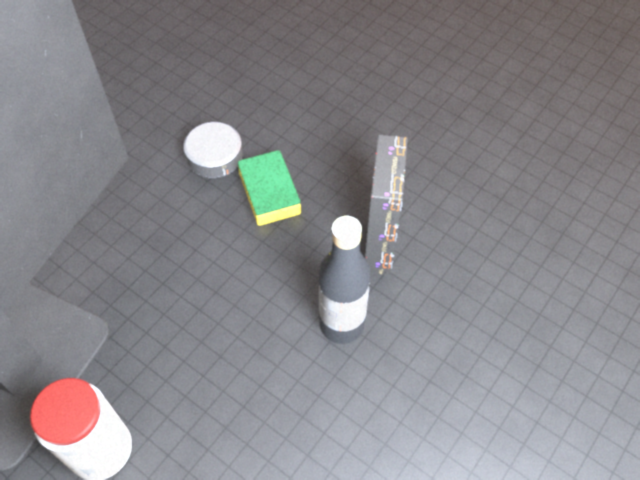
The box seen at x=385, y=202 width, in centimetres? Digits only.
3.4
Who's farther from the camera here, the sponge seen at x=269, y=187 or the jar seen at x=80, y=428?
sponge
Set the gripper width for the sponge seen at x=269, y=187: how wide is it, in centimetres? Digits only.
6.7
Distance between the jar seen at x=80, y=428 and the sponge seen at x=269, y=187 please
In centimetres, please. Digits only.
43.9
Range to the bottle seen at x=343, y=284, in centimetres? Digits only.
81.9
